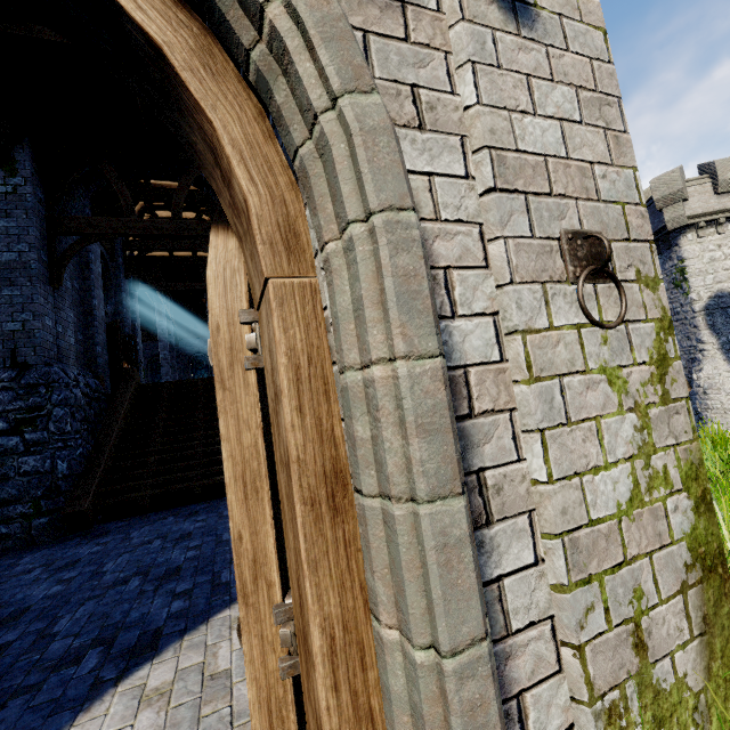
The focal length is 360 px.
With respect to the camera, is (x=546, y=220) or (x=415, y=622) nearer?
(x=415, y=622)

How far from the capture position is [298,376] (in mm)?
1152

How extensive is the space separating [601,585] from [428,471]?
99cm

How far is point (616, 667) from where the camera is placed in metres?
1.31

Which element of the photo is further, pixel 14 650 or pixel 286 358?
pixel 14 650

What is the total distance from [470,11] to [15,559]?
8781mm

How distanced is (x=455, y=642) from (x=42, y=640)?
4.38m

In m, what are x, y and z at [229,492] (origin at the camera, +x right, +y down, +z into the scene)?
(-0.58, 0.54, 1.56)

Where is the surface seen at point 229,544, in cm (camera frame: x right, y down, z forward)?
(-190, 252, 513)

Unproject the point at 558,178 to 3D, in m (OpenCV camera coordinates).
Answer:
(0.83, -0.80, 1.56)

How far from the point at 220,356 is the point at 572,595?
164cm

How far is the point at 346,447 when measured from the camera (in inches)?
46.2

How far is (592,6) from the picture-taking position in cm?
183

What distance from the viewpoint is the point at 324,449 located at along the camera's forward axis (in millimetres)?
1149

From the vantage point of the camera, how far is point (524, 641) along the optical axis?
1.25 m

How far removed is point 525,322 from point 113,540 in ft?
24.6

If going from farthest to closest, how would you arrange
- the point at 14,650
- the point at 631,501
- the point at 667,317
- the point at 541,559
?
the point at 14,650 → the point at 667,317 → the point at 631,501 → the point at 541,559

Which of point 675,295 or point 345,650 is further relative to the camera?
point 675,295

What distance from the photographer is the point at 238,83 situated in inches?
48.3

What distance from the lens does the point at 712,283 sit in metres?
20.7

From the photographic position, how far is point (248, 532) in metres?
1.53

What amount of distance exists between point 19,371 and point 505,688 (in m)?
9.73

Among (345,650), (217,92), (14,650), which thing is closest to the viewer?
(345,650)
